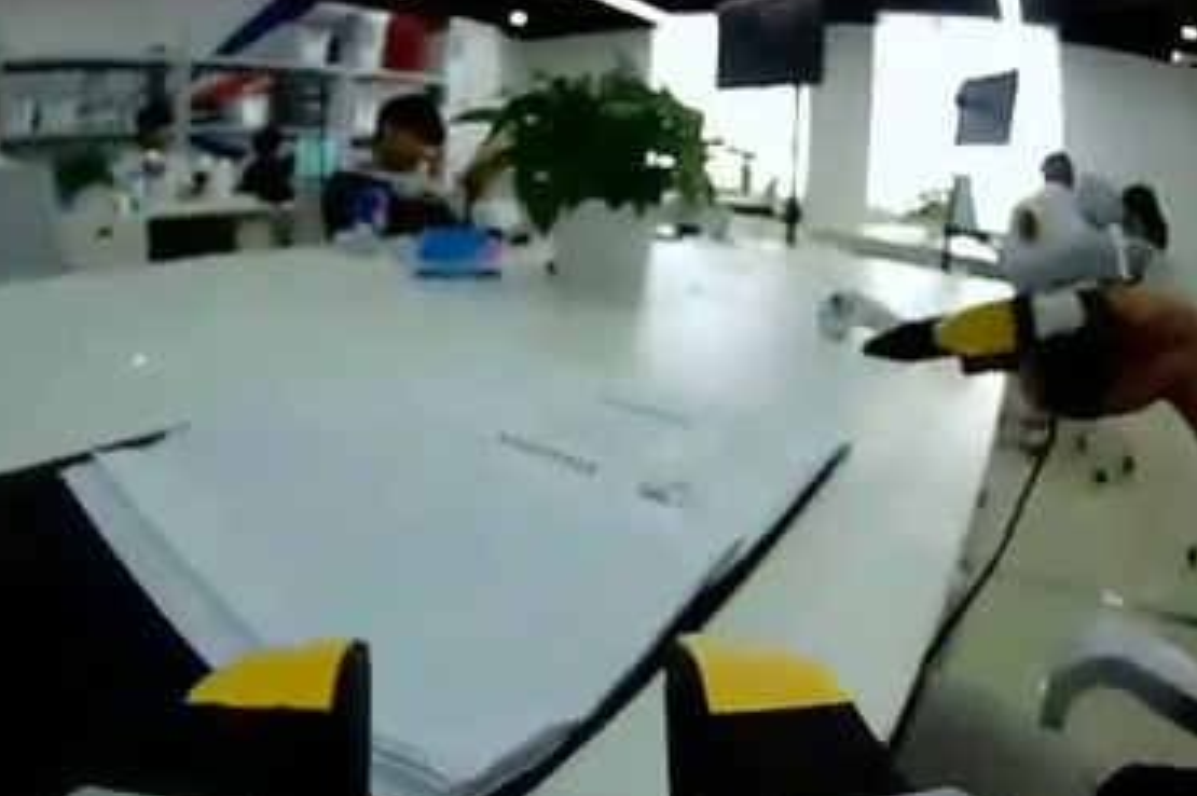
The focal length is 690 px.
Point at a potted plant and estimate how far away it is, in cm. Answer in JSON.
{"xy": [600, 150], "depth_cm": 83.9}
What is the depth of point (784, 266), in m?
1.420
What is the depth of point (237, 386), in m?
0.482
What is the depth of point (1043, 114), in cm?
377.2
